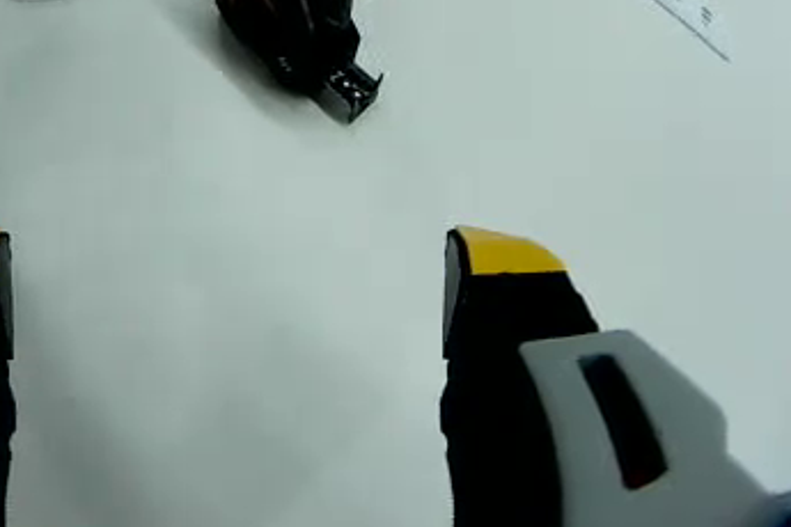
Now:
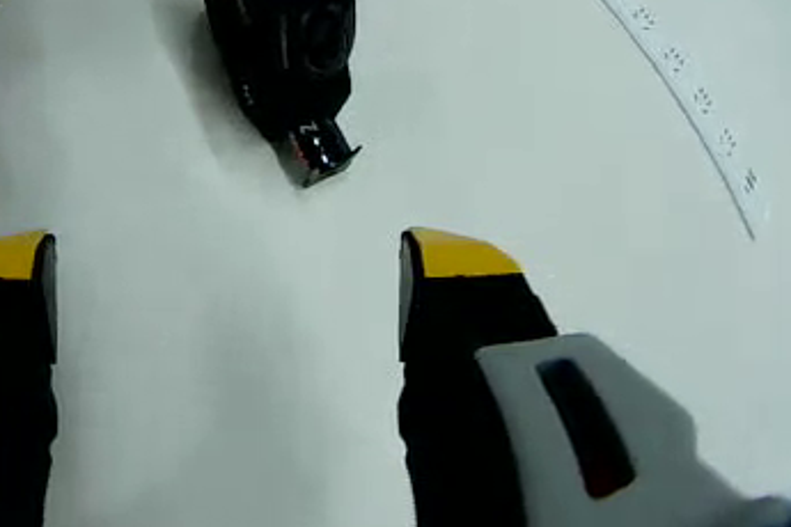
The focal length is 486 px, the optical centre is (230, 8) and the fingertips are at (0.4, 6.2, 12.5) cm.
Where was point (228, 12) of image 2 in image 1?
[251, 6]
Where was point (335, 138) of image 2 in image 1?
[360, 76]
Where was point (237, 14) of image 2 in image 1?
[261, 4]
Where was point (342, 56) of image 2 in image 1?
[347, 13]
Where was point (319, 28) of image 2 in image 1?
out of view
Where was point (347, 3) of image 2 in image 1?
out of view
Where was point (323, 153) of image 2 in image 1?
[355, 90]
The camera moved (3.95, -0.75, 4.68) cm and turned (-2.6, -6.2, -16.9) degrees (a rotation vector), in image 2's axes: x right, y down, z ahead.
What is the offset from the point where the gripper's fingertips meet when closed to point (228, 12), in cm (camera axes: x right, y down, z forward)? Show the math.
In image 1: (251, 6)
Lens distortion: small
Without the rotation = (251, 6) rotated by (2.6, 6.2, 16.9) degrees = (306, -2)
Shift in x = 306 - 228 = 78 px
Pixels from centre = 306 - 230 = 76 px
Depth = (focal length × move right - pixels from centre × move ahead) / shift = (486 × 3.95 - 76 × 4.68) / 78 = (1919.7 - 355.68) / 78 = 1564.02 / 78 = 20.1 cm
Right of the camera = (x - centre x) × depth / focal length = (228 - 230) × 20.1 / 486 = -0.1 cm
Down from the camera = (y - centre y) × depth / focal length = (12 - 8) × 20.1 / 486 = 0.2 cm
From the fingertips = (right, down, depth) - fingertips = (-0.1, 0.2, 20.1) - (0.4, 6.2, 12.5) = (-0.5, -6.0, 7.6) cm
Between the fingers? no
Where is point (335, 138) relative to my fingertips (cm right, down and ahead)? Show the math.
In image 1: (360, 76)
Lens distortion: small
Without the rotation = (360, 76) rotated by (2.6, 6.2, 16.9) degrees = (393, 99)
Shift in x = 393 - 335 = 58 px
Pixels from centre = 393 - 230 = 163 px
Depth = (focal length × move right - pixels from centre × move ahead) / shift = (486 × 3.95 - 163 × 4.68) / 58 = (1919.7 - 762.84) / 58 = 1156.86 / 58 = 19.9 cm
Right of the camera ≈ 4.5 cm
Down from the camera ≈ 5.6 cm
From the fingertips = (right, down, depth) - fingertips = (4.5, 5.6, 19.9) - (0.4, 6.2, 12.5) = (4.1, -0.6, 7.4) cm
Between the fingers? no
